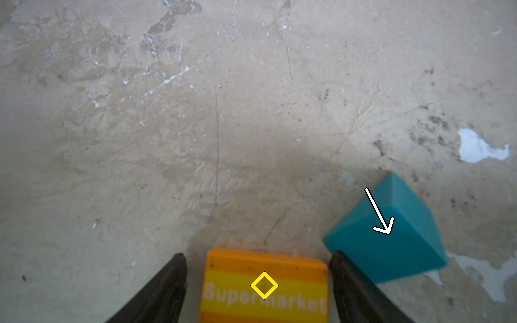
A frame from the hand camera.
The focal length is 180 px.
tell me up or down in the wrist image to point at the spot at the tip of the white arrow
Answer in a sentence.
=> Shift up, then it points at the spot at the tip of the white arrow.
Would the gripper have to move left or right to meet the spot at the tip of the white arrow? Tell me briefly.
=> Confirmed: right.
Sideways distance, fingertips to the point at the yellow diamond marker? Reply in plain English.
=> Roughly 4 millimeters to the right for the point at the yellow diamond marker.
